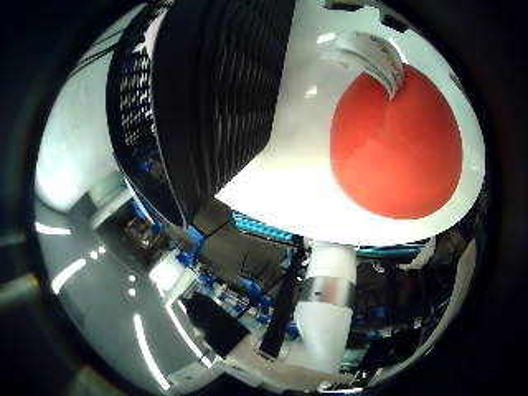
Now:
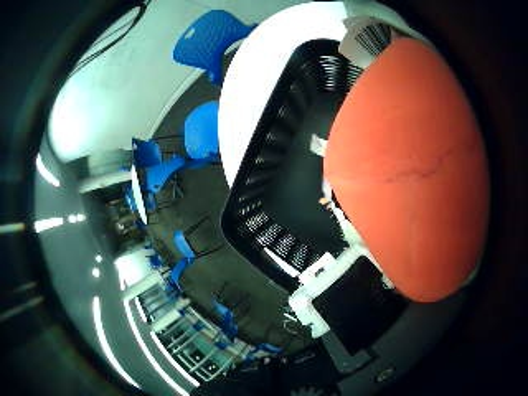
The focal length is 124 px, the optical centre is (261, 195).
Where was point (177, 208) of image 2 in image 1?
hidden
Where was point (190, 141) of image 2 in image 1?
hidden
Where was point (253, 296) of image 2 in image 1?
[273, 262]
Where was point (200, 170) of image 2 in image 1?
hidden
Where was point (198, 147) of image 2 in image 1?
hidden
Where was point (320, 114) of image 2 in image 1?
out of view
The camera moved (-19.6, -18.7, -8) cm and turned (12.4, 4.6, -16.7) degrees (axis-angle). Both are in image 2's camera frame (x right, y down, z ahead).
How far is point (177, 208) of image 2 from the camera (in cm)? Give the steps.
Same point in image 1: hidden, so can't triangulate
Estimated depth ≈ 224.9 cm
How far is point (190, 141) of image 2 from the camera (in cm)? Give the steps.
Same point in image 1: hidden, so can't triangulate
Estimated depth ≈ 87.9 cm
